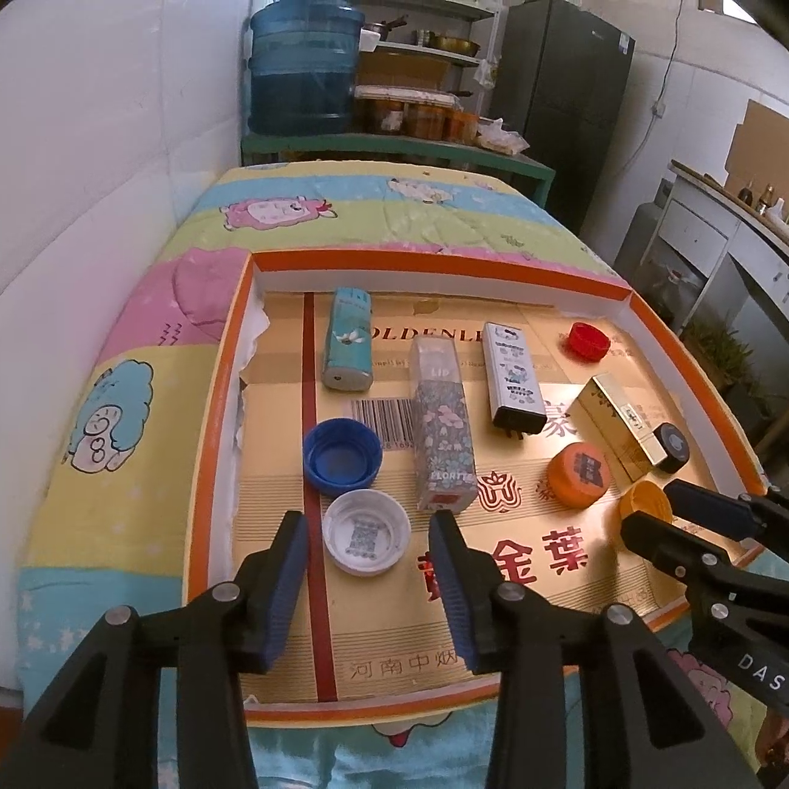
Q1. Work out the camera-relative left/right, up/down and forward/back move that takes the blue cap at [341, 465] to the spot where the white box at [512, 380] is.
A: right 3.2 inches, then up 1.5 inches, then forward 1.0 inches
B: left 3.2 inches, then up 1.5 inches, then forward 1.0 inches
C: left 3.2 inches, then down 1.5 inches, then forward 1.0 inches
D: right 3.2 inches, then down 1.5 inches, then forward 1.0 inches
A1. A

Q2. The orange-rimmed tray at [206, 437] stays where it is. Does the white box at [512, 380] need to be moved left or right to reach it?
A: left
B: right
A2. A

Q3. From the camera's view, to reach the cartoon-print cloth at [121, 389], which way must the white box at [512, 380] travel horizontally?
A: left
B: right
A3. A

